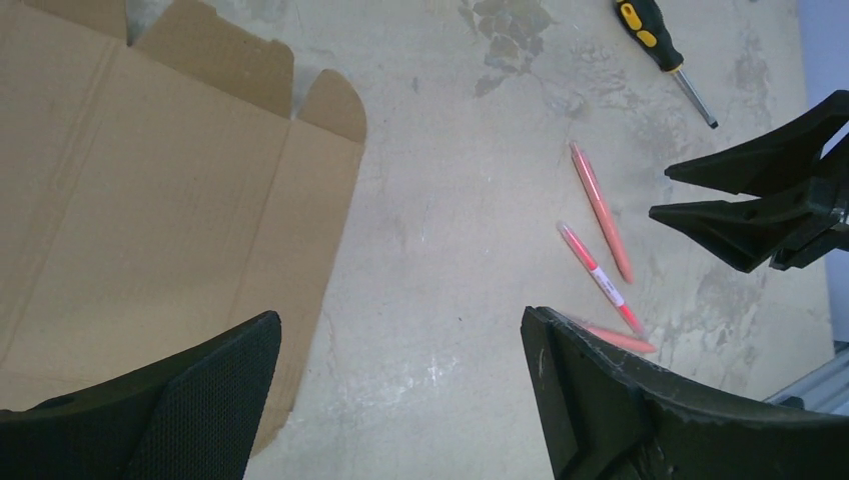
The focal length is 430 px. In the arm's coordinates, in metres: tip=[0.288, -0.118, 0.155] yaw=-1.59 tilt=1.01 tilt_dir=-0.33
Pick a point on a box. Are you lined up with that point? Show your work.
Box: at (175, 190)
Going straight down, the gripper lands at: (317, 300)
Error right in the image ≈ -0.082 m
Error up in the image ≈ 0.062 m
Image right, in the arm's axes = (cos(yaw), sin(yaw)) = (cos(-1.59), sin(-1.59)) = (-0.019, -1.000)
Image up, in the arm's axes = (-sin(yaw), cos(yaw)) = (1.000, -0.019)
Move = error right * image right + error up * image up = -0.082 * (-0.019, -1.000) + 0.062 * (1.000, -0.019) = (0.064, 0.081) m
New position = tip + move = (0.288, -0.118) + (0.064, 0.081) = (0.352, -0.037) m
Distance to move = sqrt(0.064^2 + 0.081^2) = 0.103 m
Lined up (within 0.02 m)? 0.103 >= 0.02, so no
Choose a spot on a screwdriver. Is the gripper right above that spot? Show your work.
Screwdriver: at (650, 35)
Going straight down, the gripper lands at: (317, 300)
Error right in the image ≈ 0.307 m
Error up in the image ≈ 0.256 m
Image right, in the arm's axes = (cos(yaw), sin(yaw)) = (cos(-1.59), sin(-1.59)) = (-0.019, -1.000)
Image up, in the arm's axes = (-sin(yaw), cos(yaw)) = (1.000, -0.019)
Move = error right * image right + error up * image up = 0.307 * (-0.019, -1.000) + 0.256 * (1.000, -0.019) = (0.250, -0.312) m
New position = tip + move = (0.288, -0.118) + (0.250, -0.312) = (0.538, -0.430) m
Distance to move = sqrt(0.250^2 + (-0.312)^2) = 0.400 m
Lined up (within 0.02 m)? 0.400 >= 0.02, so no
